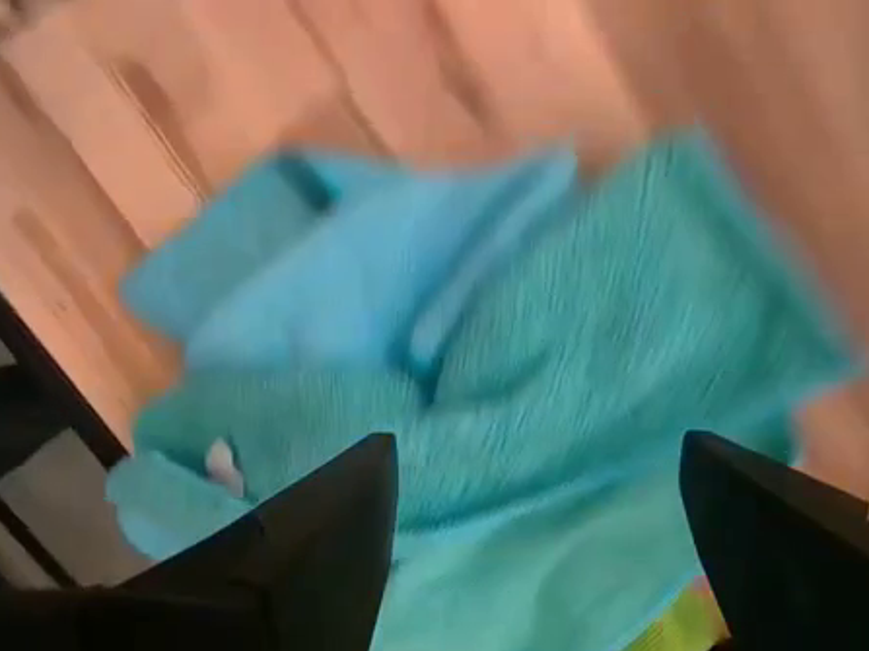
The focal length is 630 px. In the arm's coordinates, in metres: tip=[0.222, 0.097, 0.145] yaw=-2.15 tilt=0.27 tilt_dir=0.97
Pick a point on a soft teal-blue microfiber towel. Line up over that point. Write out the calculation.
Soft teal-blue microfiber towel: at (642, 331)
Spot straight below the gripper: (605, 305)
Error right in the picture: about 0.011 m
Error up in the picture: about -0.008 m
Picture right, in the arm's axes = (cos(yaw), sin(yaw)) = (cos(-2.15), sin(-2.15)) = (-0.547, -0.837)
Picture up, in the arm's axes = (-sin(yaw), cos(yaw)) = (0.837, -0.547)
Move = error right * picture right + error up * picture up = 0.011 * (-0.547, -0.837) + (-0.008) * (0.837, -0.547) = (-0.013, -0.005) m
New position = tip + move = (0.222, 0.097) + (-0.013, -0.005) = (0.209, 0.092) m
Length of the move = sqrt((-0.013)^2 + (-0.005)^2) = 0.014 m
Already lined up (within 0.02 m)? 0.014 < 0.02, so yes
